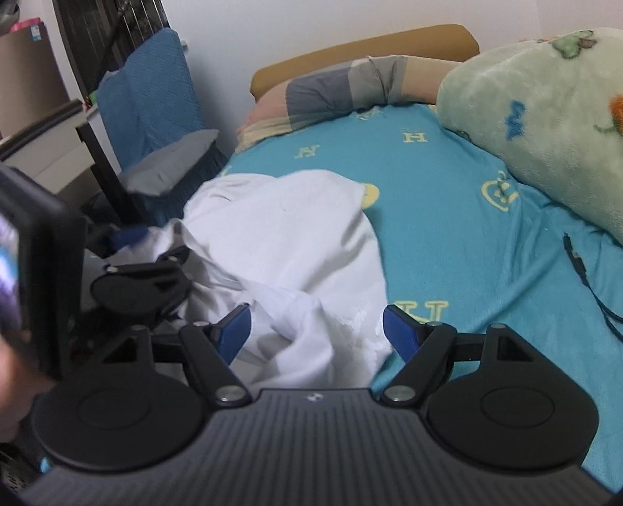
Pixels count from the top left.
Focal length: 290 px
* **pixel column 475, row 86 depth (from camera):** 0.312 metres
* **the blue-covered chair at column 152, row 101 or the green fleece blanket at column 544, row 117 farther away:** The blue-covered chair
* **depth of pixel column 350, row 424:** 0.048 metres
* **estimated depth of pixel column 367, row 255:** 0.236 metres
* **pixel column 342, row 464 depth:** 0.037 metres
